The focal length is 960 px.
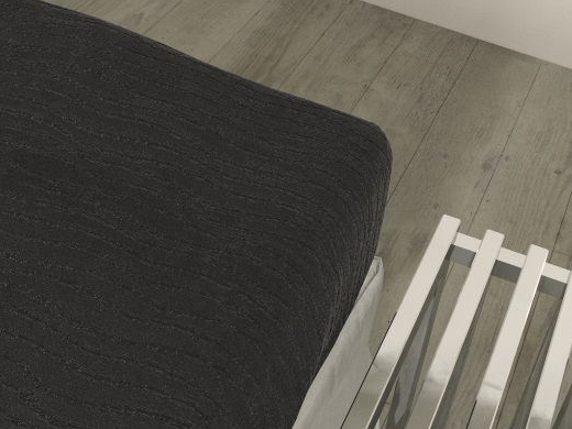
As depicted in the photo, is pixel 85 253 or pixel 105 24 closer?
pixel 85 253

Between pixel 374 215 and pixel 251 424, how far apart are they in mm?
362

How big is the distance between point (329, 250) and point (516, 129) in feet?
5.47

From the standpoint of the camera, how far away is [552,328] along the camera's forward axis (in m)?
1.33

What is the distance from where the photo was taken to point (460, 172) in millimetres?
2428

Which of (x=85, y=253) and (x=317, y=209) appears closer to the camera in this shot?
(x=85, y=253)

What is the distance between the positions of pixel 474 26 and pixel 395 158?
710 millimetres

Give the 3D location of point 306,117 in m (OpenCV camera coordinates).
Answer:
(0.03, -0.12, 1.20)

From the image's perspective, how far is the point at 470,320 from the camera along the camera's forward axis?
1.27 m

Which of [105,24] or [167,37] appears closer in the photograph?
[105,24]

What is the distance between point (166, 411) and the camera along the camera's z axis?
0.85 metres

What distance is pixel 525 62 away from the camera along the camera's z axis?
2.86m

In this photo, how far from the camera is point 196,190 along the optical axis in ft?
3.55

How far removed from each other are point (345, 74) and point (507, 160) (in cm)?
53

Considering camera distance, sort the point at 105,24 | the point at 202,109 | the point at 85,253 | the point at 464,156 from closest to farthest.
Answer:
the point at 85,253, the point at 202,109, the point at 105,24, the point at 464,156

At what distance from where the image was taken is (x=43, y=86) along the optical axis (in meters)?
1.18

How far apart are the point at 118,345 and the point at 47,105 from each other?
372 mm

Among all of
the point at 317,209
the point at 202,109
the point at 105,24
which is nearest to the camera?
the point at 317,209

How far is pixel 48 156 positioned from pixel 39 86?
0.12m

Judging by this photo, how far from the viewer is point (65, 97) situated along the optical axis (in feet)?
3.84

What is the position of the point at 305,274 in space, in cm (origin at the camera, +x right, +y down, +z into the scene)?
(2, 6, 101)

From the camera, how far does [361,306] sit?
51.7 inches

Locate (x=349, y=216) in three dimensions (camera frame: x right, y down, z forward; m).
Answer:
(0.07, 0.00, 1.10)
